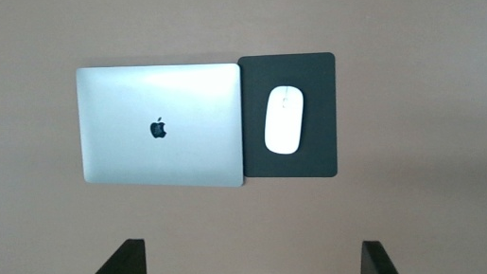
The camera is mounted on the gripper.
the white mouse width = 5.8 centimeters
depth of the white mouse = 60.4 centimeters
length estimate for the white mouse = 11.4 centimeters
